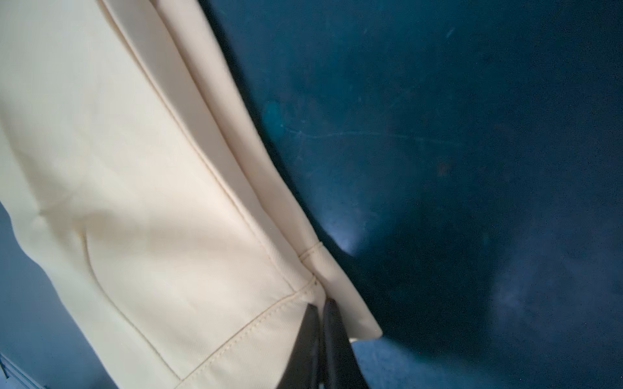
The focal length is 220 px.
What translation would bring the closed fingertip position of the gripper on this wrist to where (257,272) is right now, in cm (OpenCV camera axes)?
(-2.9, -1.3, 1.0)

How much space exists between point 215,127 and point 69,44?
84mm

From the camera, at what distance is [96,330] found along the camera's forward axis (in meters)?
0.164

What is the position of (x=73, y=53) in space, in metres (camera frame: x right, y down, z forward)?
(-0.118, -0.061, 0.105)

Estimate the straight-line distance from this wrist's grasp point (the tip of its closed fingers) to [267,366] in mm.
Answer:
49

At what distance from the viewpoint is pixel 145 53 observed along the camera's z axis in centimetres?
8.8

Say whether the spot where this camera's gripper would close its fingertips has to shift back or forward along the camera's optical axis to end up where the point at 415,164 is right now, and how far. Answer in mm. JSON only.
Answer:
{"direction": "back", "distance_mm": 18}

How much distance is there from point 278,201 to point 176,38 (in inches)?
3.03

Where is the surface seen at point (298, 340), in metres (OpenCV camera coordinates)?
(-0.007, 0.046, 0.070)

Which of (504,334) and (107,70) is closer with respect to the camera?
(504,334)

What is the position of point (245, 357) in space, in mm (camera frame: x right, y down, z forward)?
(-39, 85, 117)

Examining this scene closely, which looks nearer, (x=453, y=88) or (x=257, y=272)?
(x=453, y=88)

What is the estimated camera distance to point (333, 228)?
94 mm

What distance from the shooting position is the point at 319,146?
8.9 cm

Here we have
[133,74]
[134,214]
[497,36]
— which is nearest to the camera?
[497,36]

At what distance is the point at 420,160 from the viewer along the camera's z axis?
76mm

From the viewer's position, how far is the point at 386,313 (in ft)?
0.303

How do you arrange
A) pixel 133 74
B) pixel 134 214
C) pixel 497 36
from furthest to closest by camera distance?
pixel 134 214 → pixel 133 74 → pixel 497 36

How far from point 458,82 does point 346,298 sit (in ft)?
0.278

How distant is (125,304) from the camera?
0.462 feet

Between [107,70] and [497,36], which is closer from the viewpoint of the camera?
[497,36]

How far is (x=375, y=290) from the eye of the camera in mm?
92

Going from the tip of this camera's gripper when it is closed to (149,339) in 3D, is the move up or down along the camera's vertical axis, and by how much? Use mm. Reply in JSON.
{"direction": "down", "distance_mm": 37}

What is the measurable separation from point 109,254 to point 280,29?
0.158 m

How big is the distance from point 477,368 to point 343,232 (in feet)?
0.225

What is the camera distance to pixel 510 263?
0.235ft

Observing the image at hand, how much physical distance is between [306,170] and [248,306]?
72 mm
